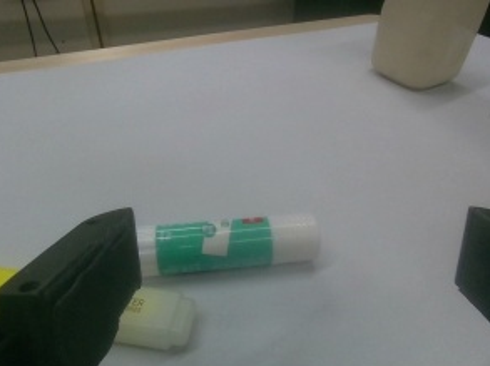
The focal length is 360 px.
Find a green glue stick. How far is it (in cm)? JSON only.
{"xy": [196, 246], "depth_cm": 17.7}
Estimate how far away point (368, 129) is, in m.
0.318
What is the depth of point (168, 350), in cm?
16.1
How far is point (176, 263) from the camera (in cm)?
17.7
